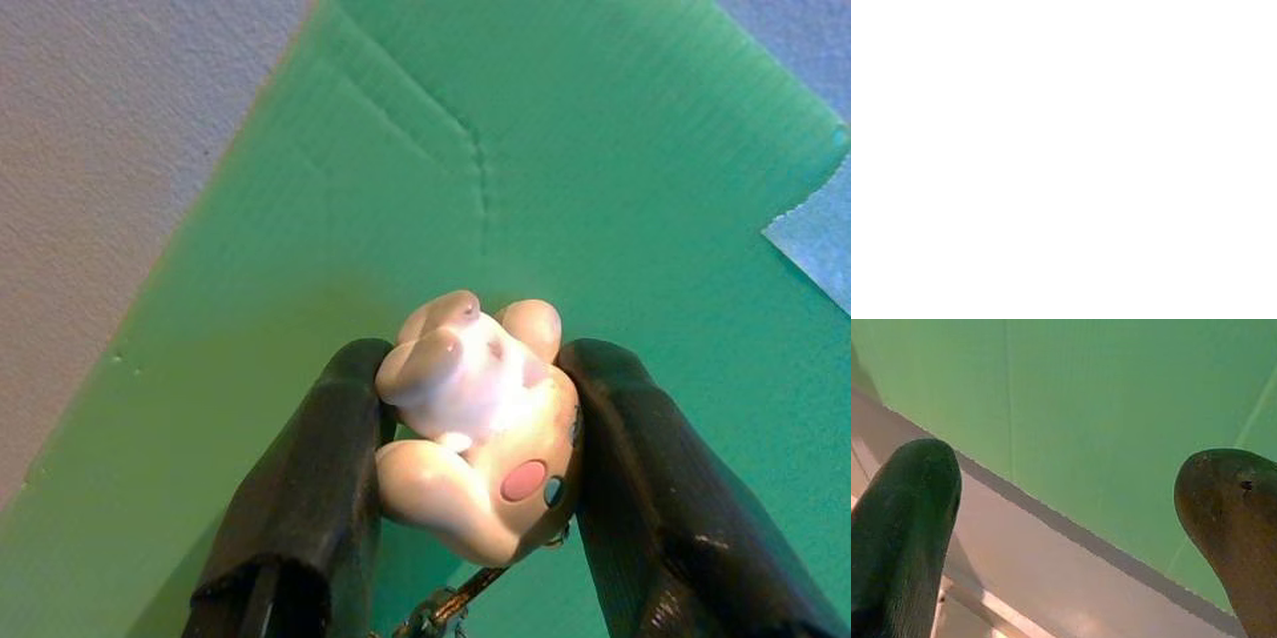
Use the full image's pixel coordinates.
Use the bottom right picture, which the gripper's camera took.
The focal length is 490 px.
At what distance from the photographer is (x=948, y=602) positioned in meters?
0.808

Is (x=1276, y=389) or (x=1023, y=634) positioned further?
(x=1023, y=634)

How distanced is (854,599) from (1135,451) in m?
0.194

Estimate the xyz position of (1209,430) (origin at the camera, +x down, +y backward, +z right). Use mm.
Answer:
(-20, -204, 59)

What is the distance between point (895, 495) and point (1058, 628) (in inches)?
22.23

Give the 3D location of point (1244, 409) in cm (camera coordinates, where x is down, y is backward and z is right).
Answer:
(-2.6, -18.8, 6.8)

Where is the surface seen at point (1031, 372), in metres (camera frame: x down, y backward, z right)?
(-0.054, -0.245, -0.018)

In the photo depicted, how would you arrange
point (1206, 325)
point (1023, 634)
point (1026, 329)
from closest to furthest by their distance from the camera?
point (1206, 325), point (1026, 329), point (1023, 634)

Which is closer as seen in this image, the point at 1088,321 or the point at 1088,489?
the point at 1088,321

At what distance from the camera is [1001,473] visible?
0.340 metres

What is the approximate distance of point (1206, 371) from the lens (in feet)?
0.610

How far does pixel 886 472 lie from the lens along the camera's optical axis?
0.269 ft

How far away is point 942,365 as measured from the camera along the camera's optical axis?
28.8 centimetres

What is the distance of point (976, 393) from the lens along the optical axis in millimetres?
288

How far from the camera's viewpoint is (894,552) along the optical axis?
0.211 ft

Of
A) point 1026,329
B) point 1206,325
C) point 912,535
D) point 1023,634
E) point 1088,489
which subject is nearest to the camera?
point 912,535

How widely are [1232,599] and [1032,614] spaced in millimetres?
576

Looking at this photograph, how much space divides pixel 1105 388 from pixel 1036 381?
0.043m

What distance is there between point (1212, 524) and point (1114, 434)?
15.1 centimetres

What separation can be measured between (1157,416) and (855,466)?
52.8 cm

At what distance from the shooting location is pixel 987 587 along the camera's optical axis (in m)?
0.691

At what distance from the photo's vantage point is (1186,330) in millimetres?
178

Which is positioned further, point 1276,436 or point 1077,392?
point 1077,392
